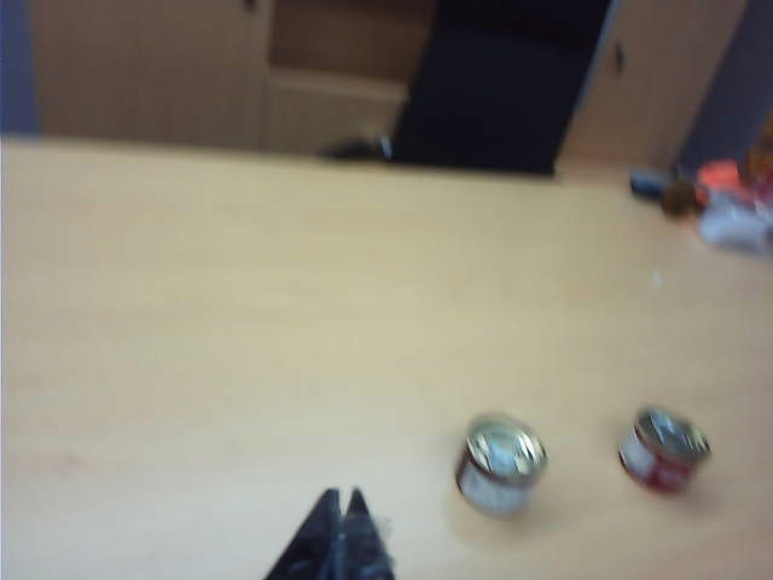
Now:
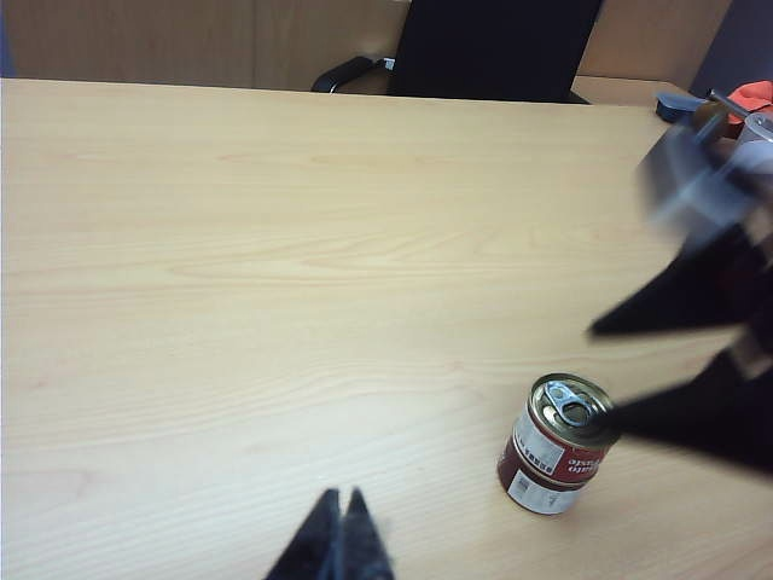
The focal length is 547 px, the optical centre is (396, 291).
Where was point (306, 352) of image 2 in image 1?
[291, 370]
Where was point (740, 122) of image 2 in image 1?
[705, 196]
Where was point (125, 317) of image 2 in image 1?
[129, 334]
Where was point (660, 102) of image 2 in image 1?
[632, 177]
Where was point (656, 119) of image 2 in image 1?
[629, 192]
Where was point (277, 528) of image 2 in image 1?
[253, 513]
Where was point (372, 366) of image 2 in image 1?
[351, 385]
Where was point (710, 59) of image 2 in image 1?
[688, 146]
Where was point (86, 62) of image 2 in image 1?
[109, 133]
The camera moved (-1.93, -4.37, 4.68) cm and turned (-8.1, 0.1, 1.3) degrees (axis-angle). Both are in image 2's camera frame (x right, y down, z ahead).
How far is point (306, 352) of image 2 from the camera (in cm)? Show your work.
In image 1: (291, 370)
Lens distortion: small
Corrected for the turn = (291, 370) rotated by (8.1, -0.1, -1.3) degrees = (292, 294)
Shift in y = 294 − 352 = -58 px
Pixels from centre = 294 − 291 = 3 px
Depth = (focal length × move down − pixels from centre × move ahead) ÷ shift = (547 × (-4.37) − 3 × 4.68) ÷ (-58) = (-2390.39 − 14.04) ÷ (-58) = -2404.43 ÷ (-58) = 41.5 cm
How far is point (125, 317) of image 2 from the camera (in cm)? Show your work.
In image 1: (129, 334)
Lens distortion: small
Corrected for the turn = (129, 334) rotated by (8.1, -0.1, -1.3) degrees = (128, 263)
Shift in y = 263 − 317 = -54 px
Pixels from centre = 263 − 291 = -28 px
Depth = (focal length × move down − pixels from centre × move ahead) ÷ shift = (547 × (-4.37) − (-28) × 4.68) ÷ (-54) = (-2390.39 − (-131.04)) ÷ (-54) = -2259.35 ÷ (-54) = 41.8 cm
